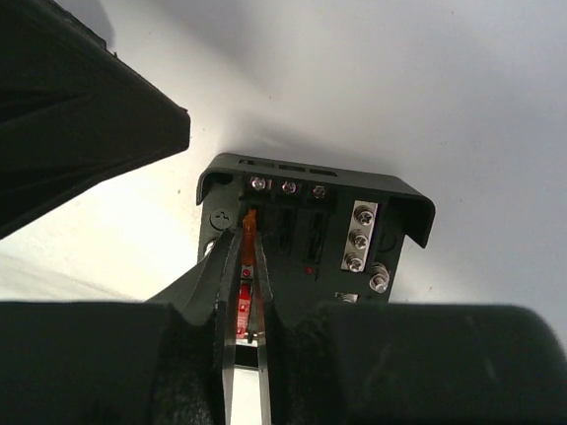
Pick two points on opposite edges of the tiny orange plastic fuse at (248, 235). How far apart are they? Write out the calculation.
Actual size ≈ 2.2 cm
Edges: (248, 265), (249, 210)
Size in the image = √((249 - 248)² + (265 - 210)²) = 55 px
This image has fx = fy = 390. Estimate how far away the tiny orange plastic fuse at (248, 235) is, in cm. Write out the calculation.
Distance from the camera = focal length × actual size / size in the image = 390 × 2.2 / 55 = 15.6 cm
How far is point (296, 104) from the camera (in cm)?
16.4
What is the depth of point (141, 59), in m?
0.161
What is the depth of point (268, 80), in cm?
16.1
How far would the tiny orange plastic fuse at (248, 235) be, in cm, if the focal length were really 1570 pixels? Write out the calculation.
Distance from the camera = focal length × actual size / size in the image = 1570 × 2.2 / 55 = 62.8 cm
